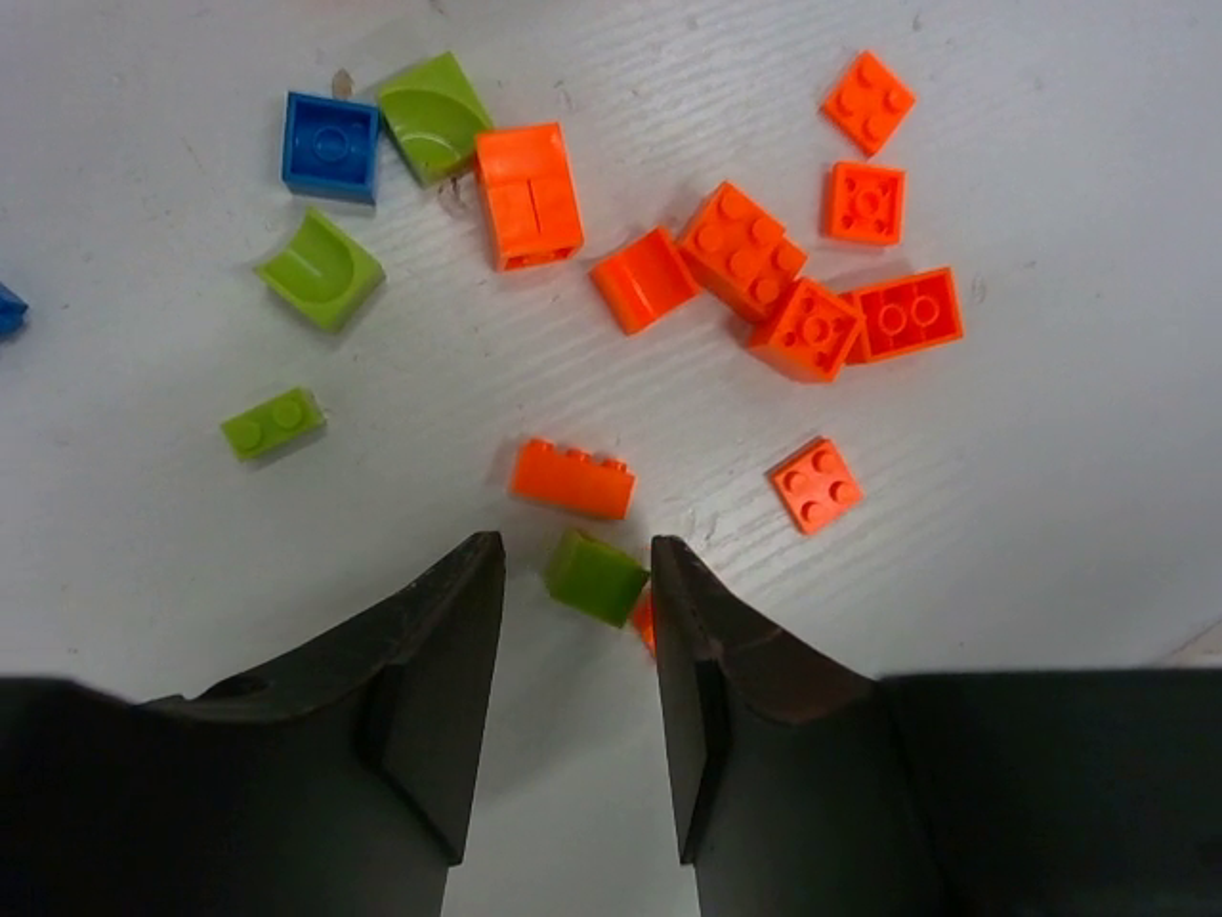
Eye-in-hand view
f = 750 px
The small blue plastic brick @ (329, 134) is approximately 1.6 centimetres in width.
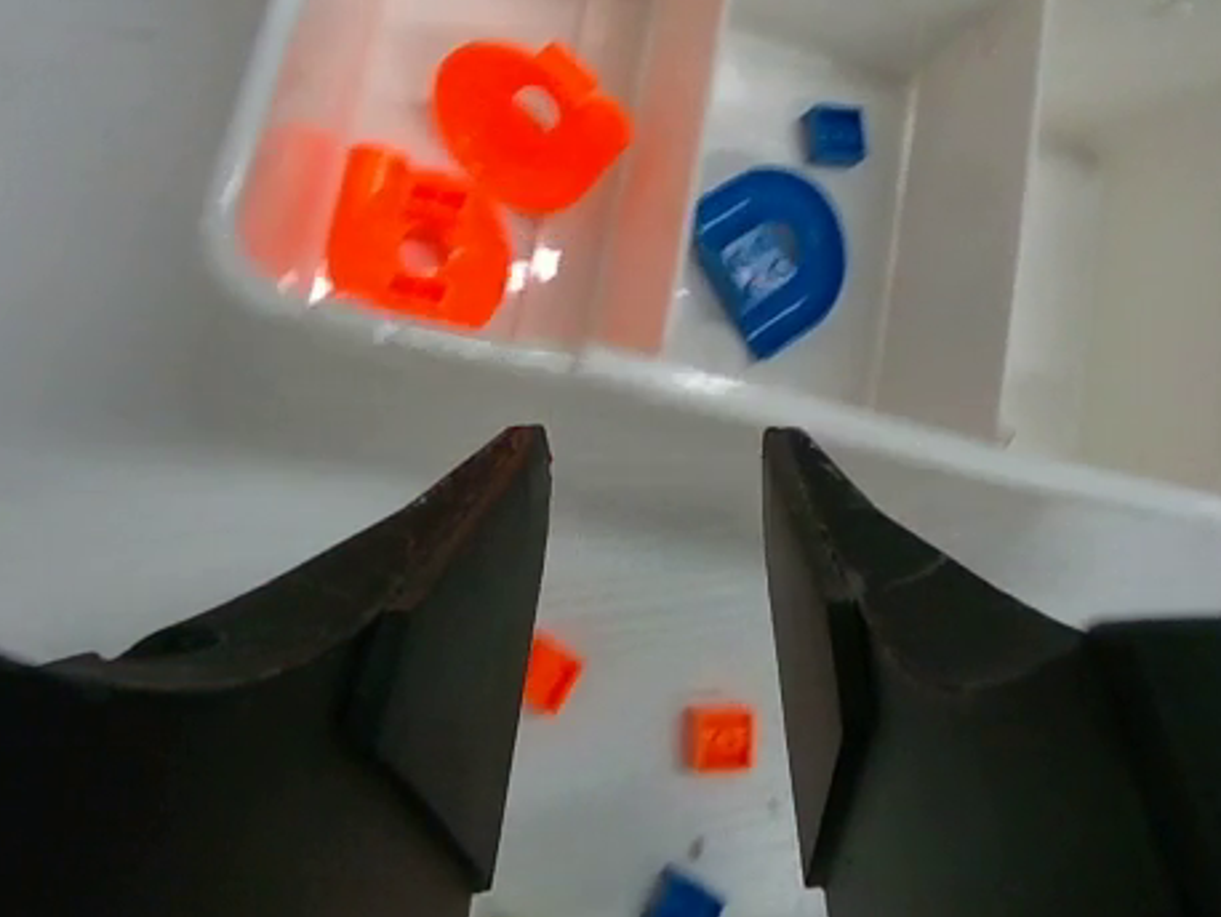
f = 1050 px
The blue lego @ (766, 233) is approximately 4.1 centimetres in width.
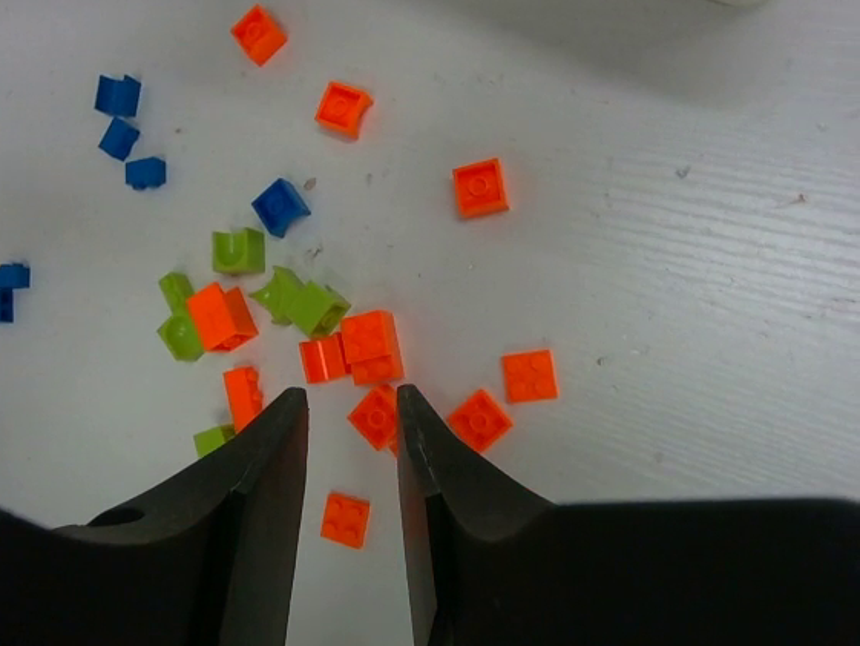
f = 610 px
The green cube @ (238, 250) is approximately 2.0 centimetres in width.
